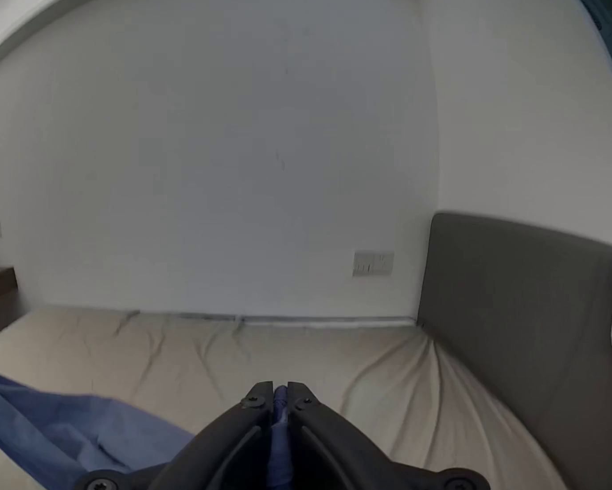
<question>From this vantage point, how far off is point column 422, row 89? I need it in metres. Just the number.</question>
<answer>0.859</answer>
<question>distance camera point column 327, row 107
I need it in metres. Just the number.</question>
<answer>0.808</answer>
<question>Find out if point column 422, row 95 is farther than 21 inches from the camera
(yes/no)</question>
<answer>Yes.</answer>
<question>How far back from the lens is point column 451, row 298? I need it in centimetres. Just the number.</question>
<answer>72.2</answer>
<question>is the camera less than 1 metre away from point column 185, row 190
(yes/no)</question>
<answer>Yes.</answer>
